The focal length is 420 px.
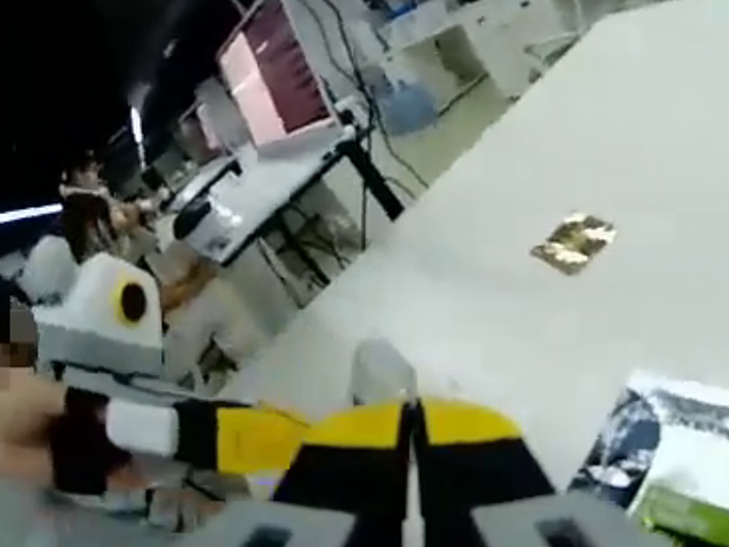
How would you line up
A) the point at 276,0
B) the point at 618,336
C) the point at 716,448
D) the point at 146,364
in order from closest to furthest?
the point at 716,448 → the point at 146,364 → the point at 618,336 → the point at 276,0

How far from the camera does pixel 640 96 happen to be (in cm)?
42.7

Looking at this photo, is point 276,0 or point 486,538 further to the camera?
point 276,0

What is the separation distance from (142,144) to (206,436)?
528.5 cm

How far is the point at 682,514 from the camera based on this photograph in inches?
5.15

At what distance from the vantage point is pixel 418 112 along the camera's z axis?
3334 mm

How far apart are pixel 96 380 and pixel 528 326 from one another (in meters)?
0.282

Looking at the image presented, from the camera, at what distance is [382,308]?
1.425 ft

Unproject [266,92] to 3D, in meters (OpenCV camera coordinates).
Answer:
(-0.171, -0.297, 0.645)

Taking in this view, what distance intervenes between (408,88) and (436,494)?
3574 millimetres

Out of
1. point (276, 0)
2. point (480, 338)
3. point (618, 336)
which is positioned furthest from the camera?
point (276, 0)

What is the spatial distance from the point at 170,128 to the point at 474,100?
11.589ft

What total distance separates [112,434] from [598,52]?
0.880 metres

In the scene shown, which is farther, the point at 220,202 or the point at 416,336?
the point at 220,202

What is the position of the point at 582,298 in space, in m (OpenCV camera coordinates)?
(0.159, 0.023, 0.281)

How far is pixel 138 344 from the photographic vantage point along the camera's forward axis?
210 millimetres

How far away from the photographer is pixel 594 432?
0.202 metres

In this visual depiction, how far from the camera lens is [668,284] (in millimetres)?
235

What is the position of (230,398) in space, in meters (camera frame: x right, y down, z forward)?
(-0.159, 0.150, 0.465)

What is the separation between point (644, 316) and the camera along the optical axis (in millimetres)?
233

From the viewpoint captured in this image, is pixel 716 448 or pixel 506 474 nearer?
pixel 506 474

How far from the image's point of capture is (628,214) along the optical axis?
0.308 meters

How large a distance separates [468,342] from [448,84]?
361.7 cm
